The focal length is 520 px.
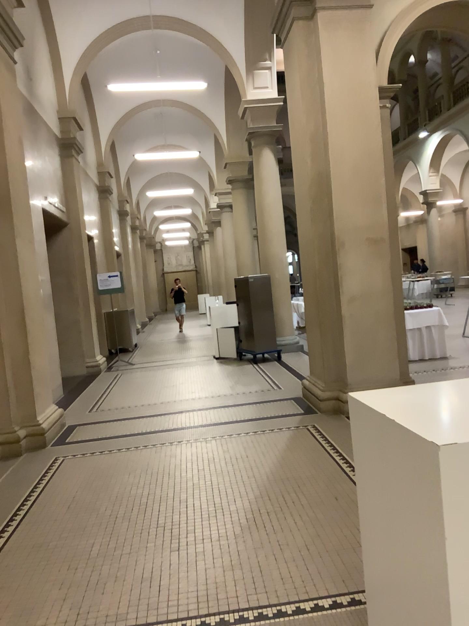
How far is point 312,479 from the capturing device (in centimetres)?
358

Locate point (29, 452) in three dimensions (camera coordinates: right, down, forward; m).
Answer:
(-1.93, 1.32, 4.90)

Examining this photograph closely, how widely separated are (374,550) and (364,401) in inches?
18.3

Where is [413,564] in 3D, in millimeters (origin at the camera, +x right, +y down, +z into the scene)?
(458, 654, 1350)

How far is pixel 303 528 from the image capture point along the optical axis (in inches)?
114

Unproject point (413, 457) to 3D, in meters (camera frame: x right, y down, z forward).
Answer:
(0.44, 0.36, 1.29)

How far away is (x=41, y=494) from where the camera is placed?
12.4 feet

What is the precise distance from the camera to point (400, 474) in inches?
54.0

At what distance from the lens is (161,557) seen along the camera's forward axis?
2.72 meters

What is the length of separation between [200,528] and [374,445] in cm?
180

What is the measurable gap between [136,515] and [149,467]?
2.78 feet

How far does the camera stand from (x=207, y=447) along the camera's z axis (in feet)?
14.6

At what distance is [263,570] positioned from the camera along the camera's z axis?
8.30 feet

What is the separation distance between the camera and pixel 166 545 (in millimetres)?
2842

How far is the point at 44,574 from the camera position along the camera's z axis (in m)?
2.68
